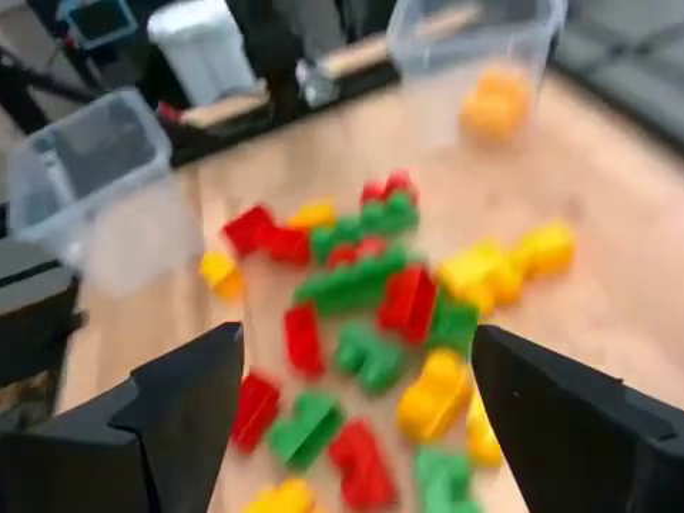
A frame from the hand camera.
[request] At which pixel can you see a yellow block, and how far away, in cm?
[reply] (493,104), 55.9 cm
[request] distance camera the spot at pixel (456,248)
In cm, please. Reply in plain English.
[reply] The camera is 49.9 cm from the spot at pixel (456,248).
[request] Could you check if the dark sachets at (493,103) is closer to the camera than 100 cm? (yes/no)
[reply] I can't find the dark sachets in this picture.
